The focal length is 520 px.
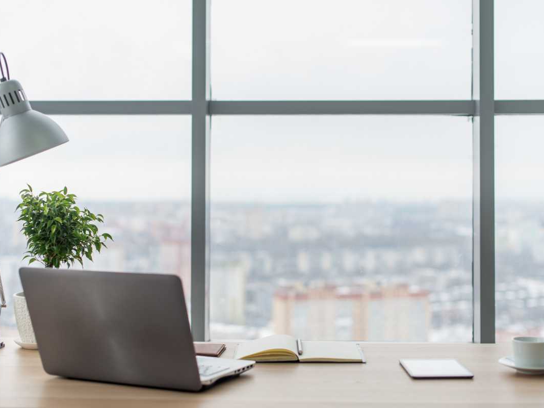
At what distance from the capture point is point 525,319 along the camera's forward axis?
87.1 inches

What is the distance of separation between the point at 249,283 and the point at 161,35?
3.75 ft

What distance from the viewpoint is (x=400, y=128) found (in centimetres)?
224

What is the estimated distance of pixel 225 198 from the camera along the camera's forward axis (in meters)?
2.26

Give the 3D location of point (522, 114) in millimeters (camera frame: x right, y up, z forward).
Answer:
(1055, 377, 2185)

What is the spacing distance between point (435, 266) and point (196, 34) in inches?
55.5

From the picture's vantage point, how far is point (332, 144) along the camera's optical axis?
2.24 m

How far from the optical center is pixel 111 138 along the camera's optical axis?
7.48 ft

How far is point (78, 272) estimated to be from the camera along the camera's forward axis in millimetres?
1259

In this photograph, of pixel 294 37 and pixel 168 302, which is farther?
pixel 294 37

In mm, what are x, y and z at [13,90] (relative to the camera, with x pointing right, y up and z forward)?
(-781, 344, 1570)

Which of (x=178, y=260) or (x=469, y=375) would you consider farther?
(x=178, y=260)

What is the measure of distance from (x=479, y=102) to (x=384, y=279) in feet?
2.73

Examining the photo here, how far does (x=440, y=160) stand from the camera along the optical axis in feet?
7.32

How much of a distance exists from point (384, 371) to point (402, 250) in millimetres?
905

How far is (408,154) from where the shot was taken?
88.0 inches

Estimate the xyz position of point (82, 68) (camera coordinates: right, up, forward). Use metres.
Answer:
(-0.83, 0.59, 2.28)

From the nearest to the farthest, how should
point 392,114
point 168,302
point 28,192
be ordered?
1. point 168,302
2. point 28,192
3. point 392,114

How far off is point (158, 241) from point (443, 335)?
1.30 meters

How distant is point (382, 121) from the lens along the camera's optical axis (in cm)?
224

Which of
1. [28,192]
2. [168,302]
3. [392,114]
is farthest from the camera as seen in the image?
[392,114]

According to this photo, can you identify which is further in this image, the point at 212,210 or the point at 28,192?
the point at 212,210

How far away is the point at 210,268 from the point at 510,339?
1308 millimetres
